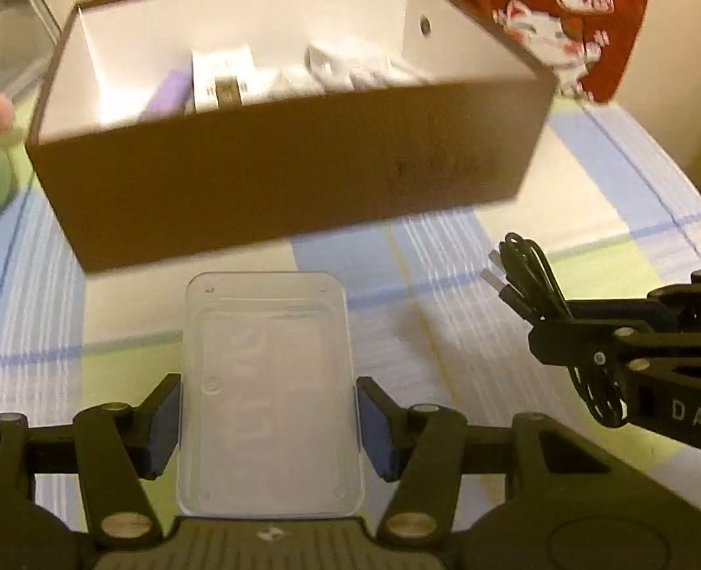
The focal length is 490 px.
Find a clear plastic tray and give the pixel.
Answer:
(267, 375)

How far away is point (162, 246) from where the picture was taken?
0.301 metres

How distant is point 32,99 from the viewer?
42.7 centimetres

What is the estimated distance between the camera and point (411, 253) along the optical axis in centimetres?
34.1

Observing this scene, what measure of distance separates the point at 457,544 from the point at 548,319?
5.83 inches

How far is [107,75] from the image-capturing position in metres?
0.408

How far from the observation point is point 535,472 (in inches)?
2.95

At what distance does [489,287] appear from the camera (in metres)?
0.328

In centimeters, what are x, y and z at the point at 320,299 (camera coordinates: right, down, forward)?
(-1.0, 0.5, 16.3)

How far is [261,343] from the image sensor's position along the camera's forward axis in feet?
0.492

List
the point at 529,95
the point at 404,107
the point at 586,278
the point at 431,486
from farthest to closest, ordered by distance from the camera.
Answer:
the point at 586,278
the point at 529,95
the point at 404,107
the point at 431,486

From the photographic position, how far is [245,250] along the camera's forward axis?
328mm

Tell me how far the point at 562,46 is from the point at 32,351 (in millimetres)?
567

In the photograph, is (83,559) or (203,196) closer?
(83,559)

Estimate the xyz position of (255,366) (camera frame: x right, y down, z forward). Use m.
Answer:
(-0.029, 0.025, 0.145)

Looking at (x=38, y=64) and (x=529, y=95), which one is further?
(x=38, y=64)

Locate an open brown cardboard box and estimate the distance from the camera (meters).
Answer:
(283, 179), 0.287 meters

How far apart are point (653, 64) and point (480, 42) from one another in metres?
0.803

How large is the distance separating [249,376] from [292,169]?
0.560 feet
